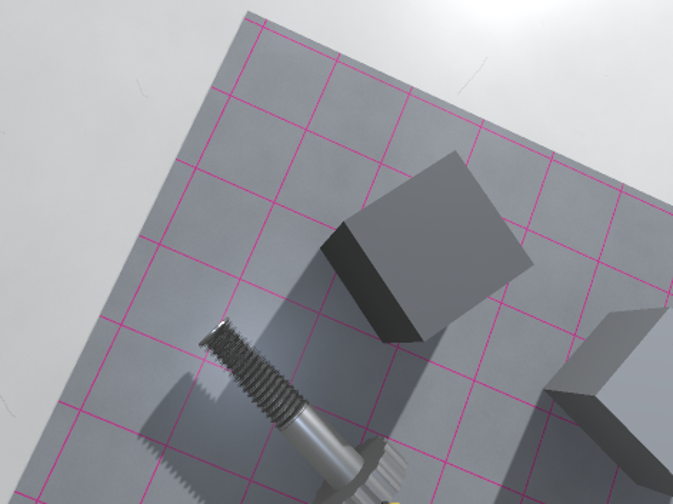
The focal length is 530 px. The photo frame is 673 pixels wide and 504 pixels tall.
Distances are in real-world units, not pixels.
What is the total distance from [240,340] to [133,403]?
5.3 centimetres

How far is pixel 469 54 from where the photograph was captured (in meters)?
0.260

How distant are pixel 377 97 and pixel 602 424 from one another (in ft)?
0.546

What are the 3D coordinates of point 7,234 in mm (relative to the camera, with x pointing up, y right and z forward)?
(7, -134, 204)

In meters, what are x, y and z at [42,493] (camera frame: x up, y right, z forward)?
(-0.092, -0.113, 0.188)

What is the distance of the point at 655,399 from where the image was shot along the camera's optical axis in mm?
208

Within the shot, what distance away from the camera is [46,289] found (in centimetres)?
20.3

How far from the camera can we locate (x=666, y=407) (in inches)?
8.21

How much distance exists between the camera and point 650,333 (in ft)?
0.698

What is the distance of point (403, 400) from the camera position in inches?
8.78

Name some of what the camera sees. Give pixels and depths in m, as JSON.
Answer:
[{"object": "bolt", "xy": [316, 440], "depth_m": 0.187}, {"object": "block", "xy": [425, 253], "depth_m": 0.184}]

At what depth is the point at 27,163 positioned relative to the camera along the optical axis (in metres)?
0.210

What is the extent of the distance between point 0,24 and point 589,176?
0.271 meters

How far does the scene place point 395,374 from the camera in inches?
8.83

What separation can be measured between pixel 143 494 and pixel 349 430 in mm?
85
